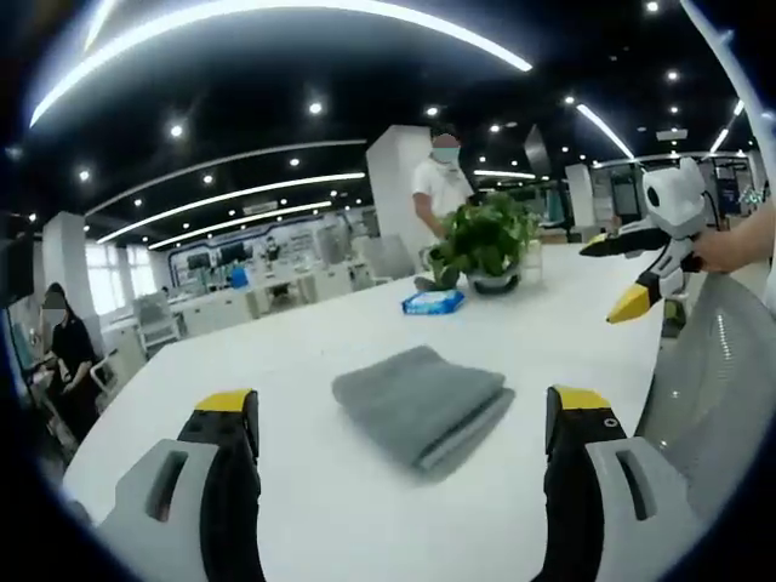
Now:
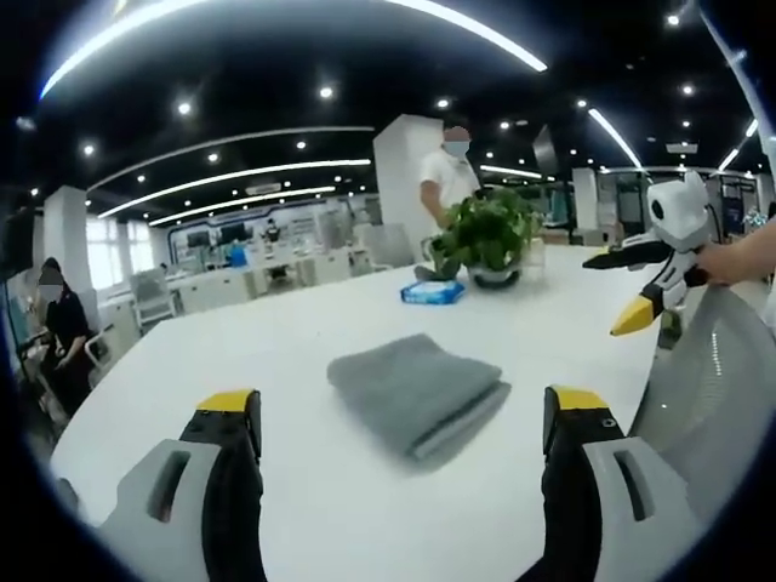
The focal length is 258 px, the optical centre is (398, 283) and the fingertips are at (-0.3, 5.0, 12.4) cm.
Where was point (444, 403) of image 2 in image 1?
[448, 413]
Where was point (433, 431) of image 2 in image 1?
[438, 441]
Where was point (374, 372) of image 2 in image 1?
[378, 387]
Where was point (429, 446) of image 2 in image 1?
[435, 457]
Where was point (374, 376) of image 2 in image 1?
[378, 390]
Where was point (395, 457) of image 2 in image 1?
[401, 469]
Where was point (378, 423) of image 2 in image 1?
[384, 436]
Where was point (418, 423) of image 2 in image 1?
[423, 435]
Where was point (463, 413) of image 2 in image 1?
[466, 423]
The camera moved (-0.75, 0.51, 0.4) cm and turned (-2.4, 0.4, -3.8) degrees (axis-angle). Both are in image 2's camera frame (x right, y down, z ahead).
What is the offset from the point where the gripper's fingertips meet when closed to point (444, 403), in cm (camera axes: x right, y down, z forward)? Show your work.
In image 1: (448, 413)
Lens distortion: small
Without the rotation = (448, 413) rotated by (2.4, -0.4, 3.8) degrees = (437, 402)
Shift in x = 437 − 444 = -7 px, too small to triangulate
Estimated depth ≈ 26.6 cm
Right of the camera ≈ 5.2 cm
Down from the camera ≈ 13.5 cm
Offset = (right, down, depth) − fingertips = (5.2, 13.5, 26.6) − (-0.3, 5.0, 12.4) = (5.5, 8.5, 14.2) cm
Between the fingers? no
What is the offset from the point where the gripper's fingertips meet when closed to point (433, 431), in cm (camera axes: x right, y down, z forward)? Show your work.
In image 1: (438, 441)
Lens distortion: too large to triangulate
Estimated depth ≈ 23.4 cm
Right of the camera ≈ 3.6 cm
Down from the camera ≈ 15.3 cm
Offset = (right, down, depth) − fingertips = (3.6, 15.3, 23.4) − (-0.3, 5.0, 12.4) = (3.9, 10.3, 11.0) cm
Between the fingers? no
